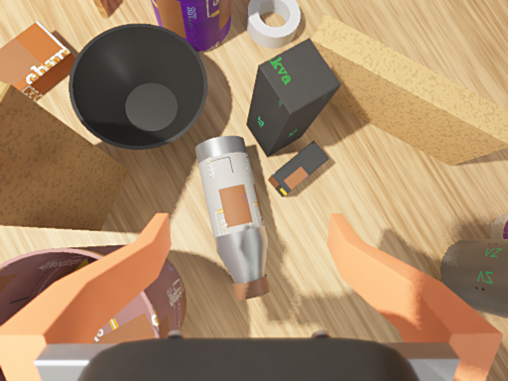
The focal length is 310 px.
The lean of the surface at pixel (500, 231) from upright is 1 deg.
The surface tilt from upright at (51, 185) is 0 deg.
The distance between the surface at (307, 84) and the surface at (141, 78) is 7 inches.
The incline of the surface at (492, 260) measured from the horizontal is 90 deg.
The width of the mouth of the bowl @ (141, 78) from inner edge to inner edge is 4 inches.
